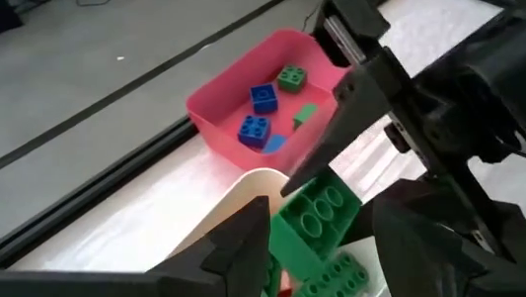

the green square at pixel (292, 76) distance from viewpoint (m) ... 0.431
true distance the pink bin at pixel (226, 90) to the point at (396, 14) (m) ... 0.357
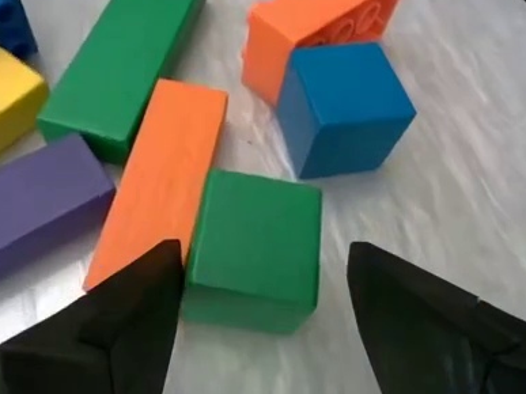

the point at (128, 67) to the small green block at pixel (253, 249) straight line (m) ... 0.080
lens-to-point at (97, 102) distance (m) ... 0.132
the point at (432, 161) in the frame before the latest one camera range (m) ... 0.171
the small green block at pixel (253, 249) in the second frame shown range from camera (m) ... 0.101
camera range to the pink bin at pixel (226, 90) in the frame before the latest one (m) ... 0.393
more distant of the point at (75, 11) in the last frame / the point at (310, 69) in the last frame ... point at (75, 11) in the last frame
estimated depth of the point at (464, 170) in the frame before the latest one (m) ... 0.168
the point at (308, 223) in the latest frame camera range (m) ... 0.107
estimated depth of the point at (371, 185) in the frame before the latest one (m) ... 0.347
